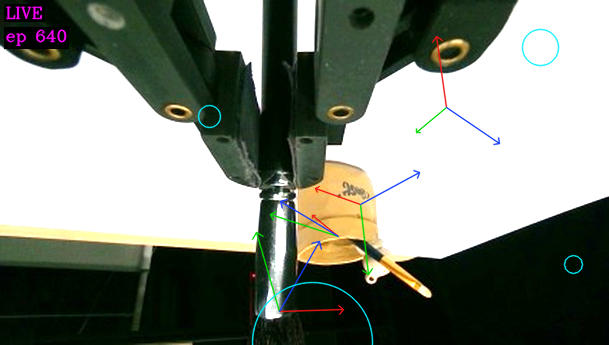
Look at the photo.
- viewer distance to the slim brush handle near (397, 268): 24.0 centimetres.
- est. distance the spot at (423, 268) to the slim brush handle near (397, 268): 136.0 centimetres.
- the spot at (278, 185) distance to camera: 8.6 centimetres.
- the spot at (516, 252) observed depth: 111.1 centimetres.
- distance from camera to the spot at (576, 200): 46.0 centimetres.
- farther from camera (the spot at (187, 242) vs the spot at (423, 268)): The spot at (423, 268).
